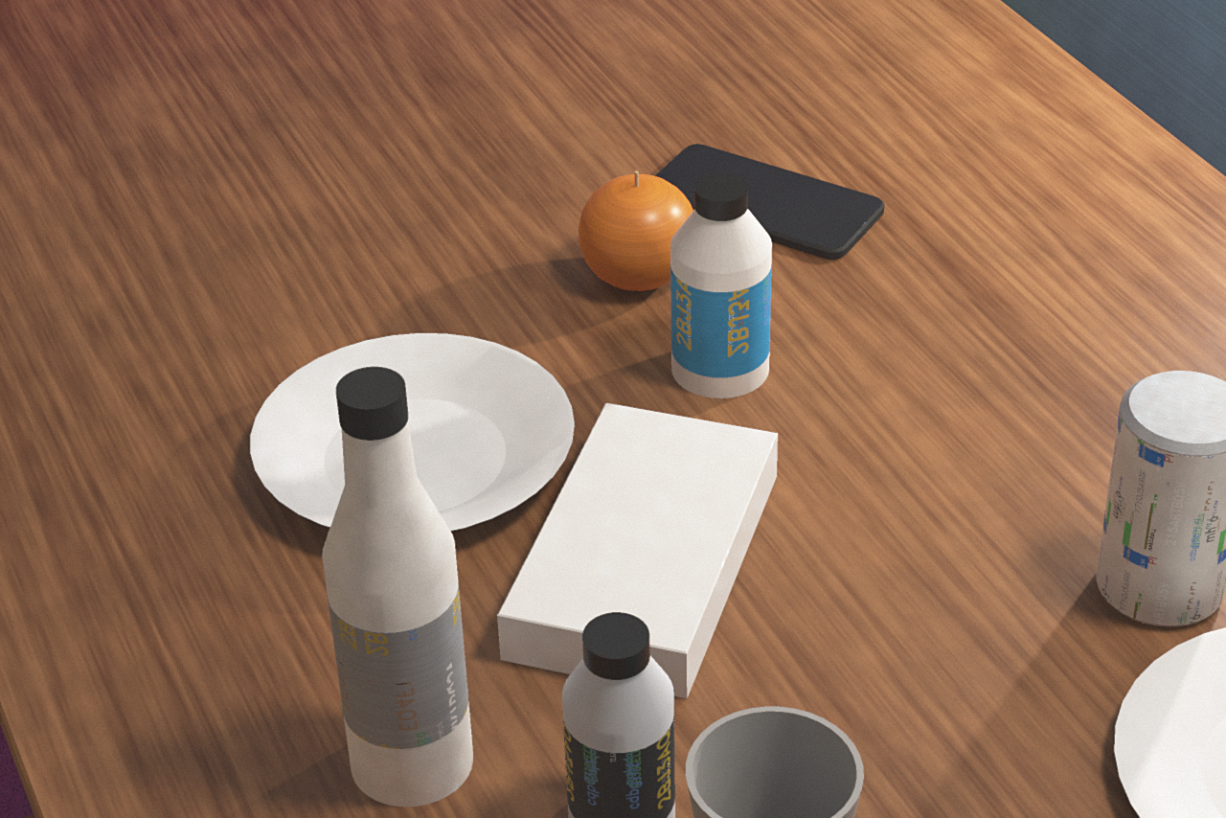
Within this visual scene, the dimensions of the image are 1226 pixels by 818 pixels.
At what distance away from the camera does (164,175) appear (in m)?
1.571

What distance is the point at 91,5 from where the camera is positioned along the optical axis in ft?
5.774

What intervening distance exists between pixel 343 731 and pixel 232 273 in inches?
16.26

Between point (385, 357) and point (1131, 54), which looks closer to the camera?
point (385, 357)

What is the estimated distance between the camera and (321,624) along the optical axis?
122.4 cm

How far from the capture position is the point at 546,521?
1.235 meters

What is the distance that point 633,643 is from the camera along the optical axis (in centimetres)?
103.6

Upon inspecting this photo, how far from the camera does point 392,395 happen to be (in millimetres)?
999

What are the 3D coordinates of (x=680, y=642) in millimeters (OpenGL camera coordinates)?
(33, -115, -1161)

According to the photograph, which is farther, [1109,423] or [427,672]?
[1109,423]

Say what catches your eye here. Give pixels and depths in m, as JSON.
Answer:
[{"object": "can", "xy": [1167, 502], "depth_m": 1.153}]

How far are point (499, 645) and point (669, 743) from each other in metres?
0.154

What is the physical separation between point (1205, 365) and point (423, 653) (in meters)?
0.554

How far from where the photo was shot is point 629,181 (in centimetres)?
142.8

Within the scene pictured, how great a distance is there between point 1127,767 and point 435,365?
18.83 inches

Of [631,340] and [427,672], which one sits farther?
[631,340]

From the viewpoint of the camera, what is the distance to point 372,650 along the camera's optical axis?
3.481 ft

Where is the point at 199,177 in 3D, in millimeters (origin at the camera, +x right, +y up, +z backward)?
(-276, 155, -1568)
